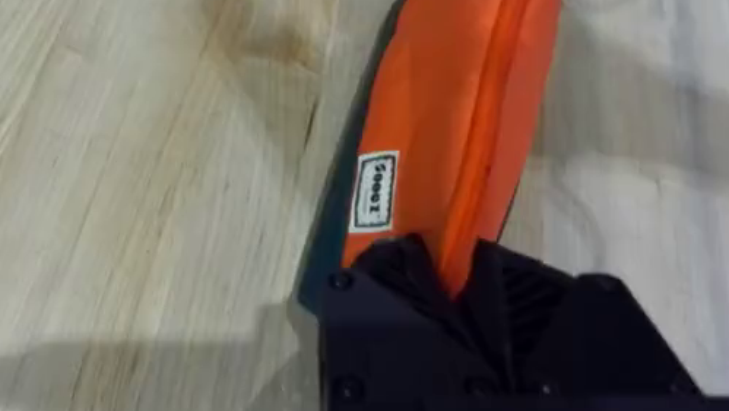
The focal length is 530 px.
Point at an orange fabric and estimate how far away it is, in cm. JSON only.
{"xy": [463, 72], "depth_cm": 20.2}
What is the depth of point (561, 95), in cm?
32.6
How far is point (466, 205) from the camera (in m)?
0.185
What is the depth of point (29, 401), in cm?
21.4
